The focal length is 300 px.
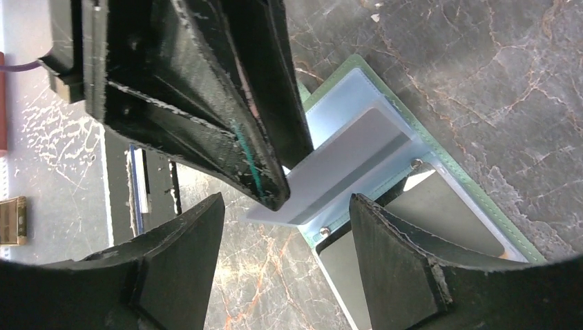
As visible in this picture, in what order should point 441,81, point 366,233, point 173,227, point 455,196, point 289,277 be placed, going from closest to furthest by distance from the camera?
point 173,227 → point 366,233 → point 455,196 → point 441,81 → point 289,277

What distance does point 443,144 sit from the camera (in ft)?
0.538

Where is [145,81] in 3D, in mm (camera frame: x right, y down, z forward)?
(-55, -31, 112)

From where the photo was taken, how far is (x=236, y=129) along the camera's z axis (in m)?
0.111

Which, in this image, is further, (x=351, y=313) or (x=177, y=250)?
(x=351, y=313)

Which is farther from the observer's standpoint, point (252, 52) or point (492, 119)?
point (492, 119)

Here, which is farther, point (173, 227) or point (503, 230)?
point (503, 230)

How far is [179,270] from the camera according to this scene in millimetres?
89

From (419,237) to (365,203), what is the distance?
0.038 meters

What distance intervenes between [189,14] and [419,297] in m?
0.096

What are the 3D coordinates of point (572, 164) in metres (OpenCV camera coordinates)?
(0.128, 0.000, 0.136)

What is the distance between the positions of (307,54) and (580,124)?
0.154 m

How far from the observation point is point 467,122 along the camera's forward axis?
15.8 centimetres

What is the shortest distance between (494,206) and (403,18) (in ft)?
0.385

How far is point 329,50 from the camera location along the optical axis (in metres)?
0.204

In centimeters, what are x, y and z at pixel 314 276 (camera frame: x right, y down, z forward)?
(1.6, 7.6, 20.3)

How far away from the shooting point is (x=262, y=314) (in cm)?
22.5

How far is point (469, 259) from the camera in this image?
70 millimetres

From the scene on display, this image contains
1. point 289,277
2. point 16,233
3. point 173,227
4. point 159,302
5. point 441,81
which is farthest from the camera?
point 16,233

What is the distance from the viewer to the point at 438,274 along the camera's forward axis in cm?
6.2

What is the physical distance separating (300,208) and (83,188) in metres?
0.342

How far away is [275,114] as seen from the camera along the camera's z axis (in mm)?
141

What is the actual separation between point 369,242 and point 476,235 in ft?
0.193
